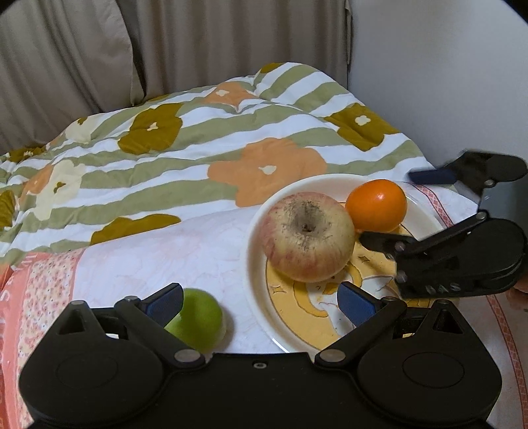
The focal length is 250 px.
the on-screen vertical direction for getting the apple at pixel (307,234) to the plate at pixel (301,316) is down
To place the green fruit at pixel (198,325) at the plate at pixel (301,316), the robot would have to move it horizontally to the right in the image.
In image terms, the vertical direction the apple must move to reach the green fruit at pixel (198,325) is down.
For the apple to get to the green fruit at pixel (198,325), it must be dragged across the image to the left.
